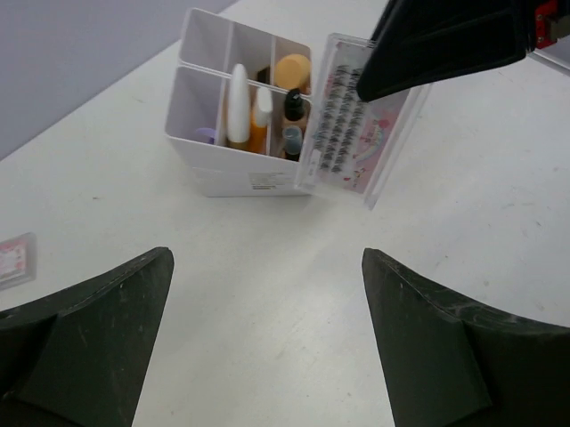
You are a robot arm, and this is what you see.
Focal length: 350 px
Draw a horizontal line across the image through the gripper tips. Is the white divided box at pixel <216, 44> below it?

No

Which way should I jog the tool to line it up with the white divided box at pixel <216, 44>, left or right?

Left

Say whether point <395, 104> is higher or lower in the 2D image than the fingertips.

Higher

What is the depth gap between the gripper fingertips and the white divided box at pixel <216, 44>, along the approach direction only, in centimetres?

37.2 cm

